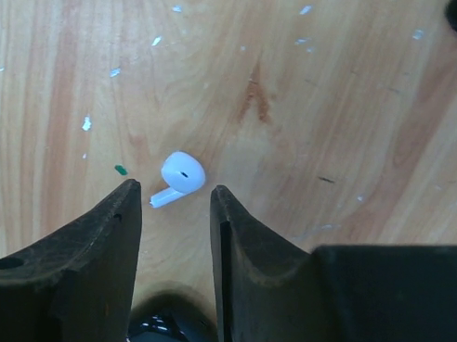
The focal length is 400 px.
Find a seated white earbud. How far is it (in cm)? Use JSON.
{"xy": [181, 169], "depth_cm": 16.5}
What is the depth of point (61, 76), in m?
0.160
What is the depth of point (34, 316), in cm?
5.1
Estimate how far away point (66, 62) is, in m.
0.158
